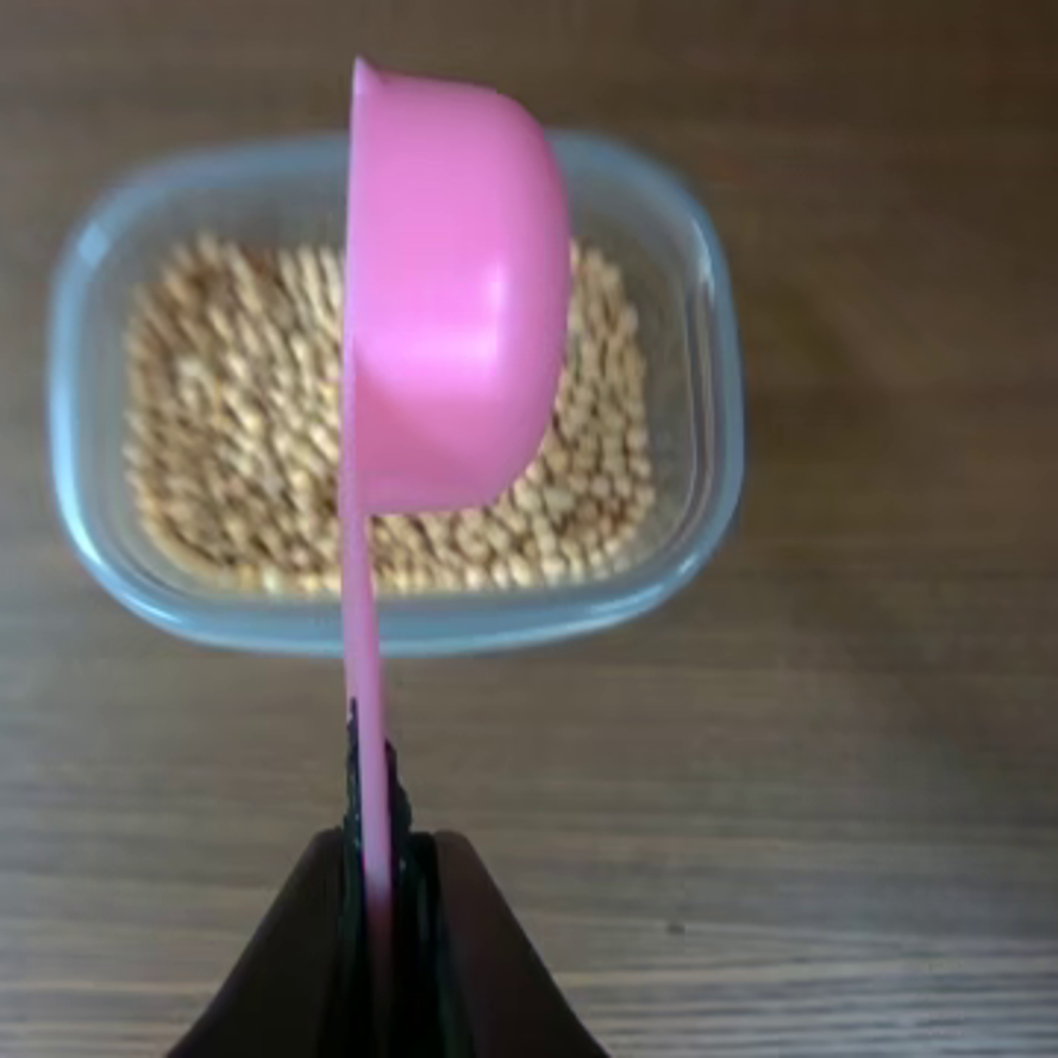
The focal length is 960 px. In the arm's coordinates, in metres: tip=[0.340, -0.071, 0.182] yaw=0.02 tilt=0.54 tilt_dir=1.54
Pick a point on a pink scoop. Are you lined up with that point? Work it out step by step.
Pink scoop: at (456, 268)
Where the gripper would land: (377, 715)
Error right in the image ~ 0.008 m
Error up in the image ~ 0.068 m
Image right, in the arm's axes = (cos(yaw), sin(yaw)) = (cos(0.02), sin(0.02)) = (1.000, 0.020)
Image up, in the arm's axes = (-sin(yaw), cos(yaw)) = (-0.020, 1.000)
Move = error right * image right + error up * image up = 0.008 * (1.000, 0.020) + 0.068 * (-0.020, 1.000) = (0.007, 0.068) m
Target = tip + move = (0.340, -0.071) + (0.007, 0.068) = (0.347, -0.003) m
Length of the move = sqrt(0.007**2 + 0.068**2) = 0.068 m
Lined up (within 0.02 m)? 0.068 >= 0.02, so no
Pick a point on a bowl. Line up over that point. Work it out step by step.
Bowl: at (257, 192)
Where the gripper would land: (377, 715)
Error right in the image ~ -0.030 m
Error up in the image ~ 0.132 m
Image right, in the arm's axes = (cos(yaw), sin(yaw)) = (cos(0.02), sin(0.02)) = (1.000, 0.020)
Image up, in the arm's axes = (-sin(yaw), cos(yaw)) = (-0.020, 1.000)
Move = error right * image right + error up * image up = -0.030 * (1.000, 0.020) + 0.132 * (-0.020, 1.000) = (-0.033, 0.131) m
Target = tip + move = (0.340, -0.071) + (-0.033, 0.131) = (0.307, 0.060) m
Length of the move = sqrt((-0.033)**2 + 0.131**2) = 0.135 m
Already lined up (within 0.02 m)? 0.135 >= 0.02, so no
